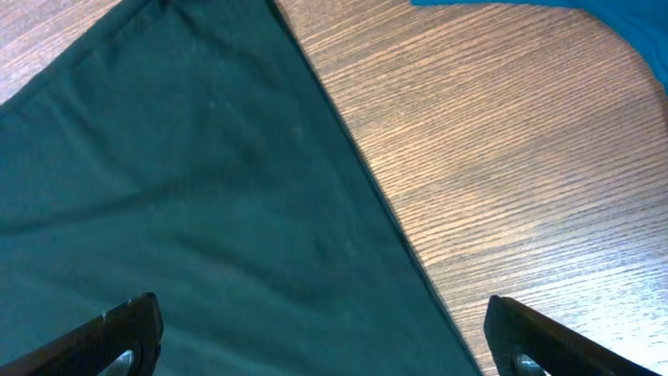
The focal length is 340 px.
1. Is the hand placed to the right of the black fabric seen at [191, 191]?
Yes
2. Horizontal direction for moving the blue cloth seen at [637, 19] to the black fabric seen at [191, 191]? (left/right)
Left
3. To put the blue cloth seen at [637, 19] at the black fabric seen at [191, 191], which way in the frame must it move? Answer with up or down.
Down
